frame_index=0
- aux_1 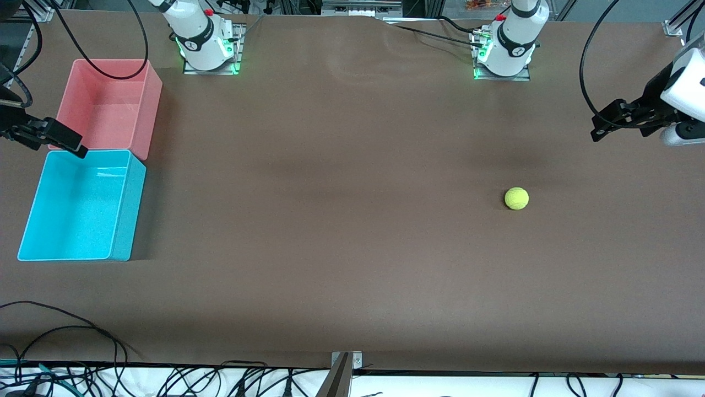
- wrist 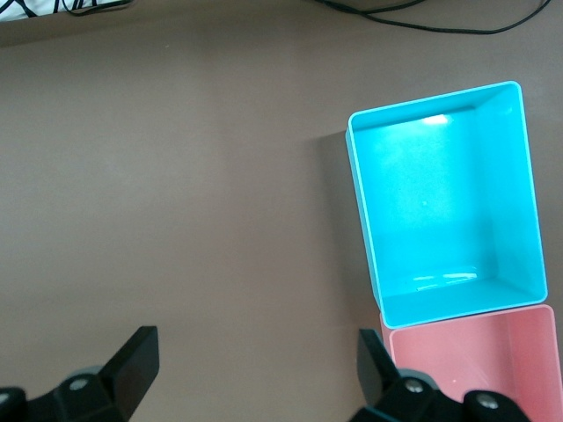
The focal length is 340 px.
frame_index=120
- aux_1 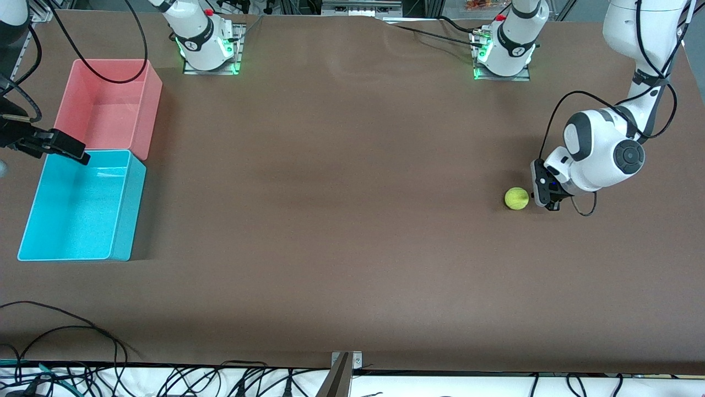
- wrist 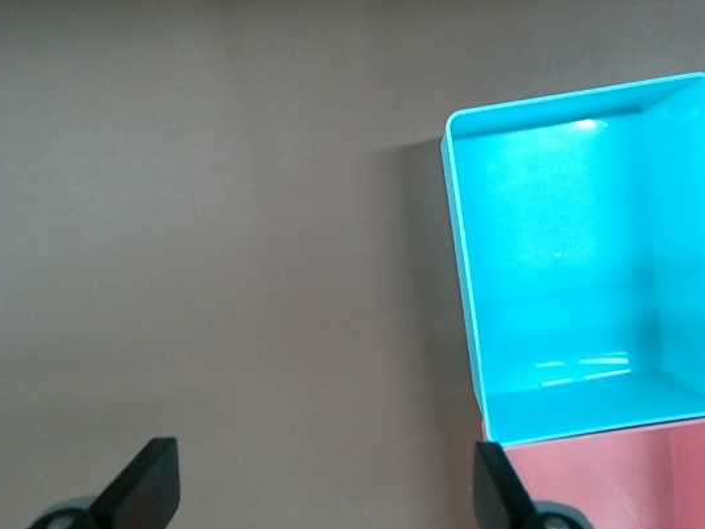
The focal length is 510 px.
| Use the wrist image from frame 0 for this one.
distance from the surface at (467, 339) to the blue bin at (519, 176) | 297 millimeters |
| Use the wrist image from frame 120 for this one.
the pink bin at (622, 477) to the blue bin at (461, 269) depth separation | 82 millimeters |
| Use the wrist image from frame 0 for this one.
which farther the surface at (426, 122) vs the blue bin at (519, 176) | the surface at (426, 122) |
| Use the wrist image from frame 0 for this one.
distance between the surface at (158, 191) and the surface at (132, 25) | 284 millimeters |
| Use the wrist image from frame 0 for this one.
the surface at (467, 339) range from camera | 594 millimeters |
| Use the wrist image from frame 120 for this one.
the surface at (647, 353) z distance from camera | 562 millimeters |
